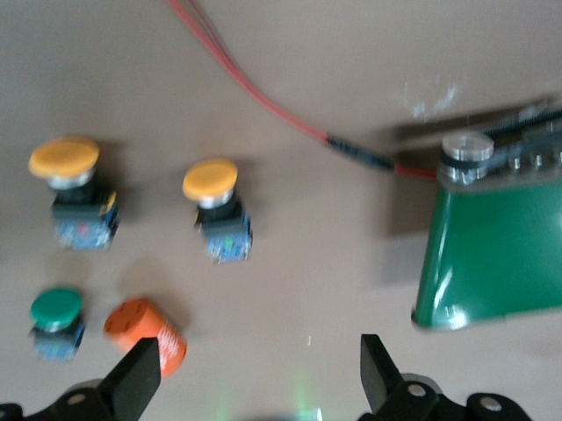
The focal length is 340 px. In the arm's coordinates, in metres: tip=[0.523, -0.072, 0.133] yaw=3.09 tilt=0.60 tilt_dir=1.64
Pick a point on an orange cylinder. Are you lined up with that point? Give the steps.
Orange cylinder: pixel (135, 320)
Where the gripper would land if lowered vertically: (254, 182)
Offset right in the picture ≈ -0.124 m
Offset up in the picture ≈ -0.127 m
Picture right, in the arm's axes = (cos(yaw), sin(yaw)) = (cos(3.09), sin(3.09)) = (-0.999, 0.052)
Picture up, in the arm's axes = (-sin(yaw), cos(yaw)) = (-0.052, -0.999)
Move = offset right × picture right + offset up × picture up = -0.124 × (-0.999, 0.052) + (-0.127) × (-0.052, -0.999) = (0.130, 0.120) m
New position = tip + move = (0.523, -0.072) + (0.130, 0.120) = (0.653, 0.048) m
Distance to move = √(0.130² + 0.120²) = 0.177 m
Lined up (within 0.02 m)? 0.177 ≥ 0.02, so no
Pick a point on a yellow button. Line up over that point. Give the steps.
Yellow button: pixel (67, 157)
Where the gripper would land if lowered vertically: (254, 182)
Offset right in the picture ≈ -0.120 m
Offset up in the picture ≈ 0.044 m
Picture right, in the arm's axes = (cos(yaw), sin(yaw)) = (cos(3.09), sin(3.09)) = (-0.999, 0.052)
Picture up, in the arm's axes = (-sin(yaw), cos(yaw)) = (-0.052, -0.999)
Move = offset right × picture right + offset up × picture up = -0.120 × (-0.999, 0.052) + 0.044 × (-0.052, -0.999) = (0.118, -0.050) m
New position = tip + move = (0.523, -0.072) + (0.118, -0.050) = (0.641, -0.122) m
Distance to move = √(0.118² + (-0.050)²) = 0.128 m
Lined up before moving (within 0.02 m)? 0.128 ≥ 0.02, so no
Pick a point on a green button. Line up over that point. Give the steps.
Green button: pixel (55, 309)
Where the gripper would land if lowered vertically: (254, 182)
Offset right in the picture ≈ -0.191 m
Offset up in the picture ≈ -0.106 m
Picture right, in the arm's axes = (cos(yaw), sin(yaw)) = (cos(3.09), sin(3.09)) = (-0.999, 0.052)
Picture up, in the arm's axes = (-sin(yaw), cos(yaw)) = (-0.052, -0.999)
Move = offset right × picture right + offset up × picture up = -0.191 × (-0.999, 0.052) + (-0.106) × (-0.052, -0.999) = (0.196, 0.096) m
New position = tip + move = (0.523, -0.072) + (0.196, 0.096) = (0.719, 0.024) m
Distance to move = √(0.196² + 0.096²) = 0.218 m
Lined up before moving (within 0.02 m)? 0.218 ≥ 0.02, so no
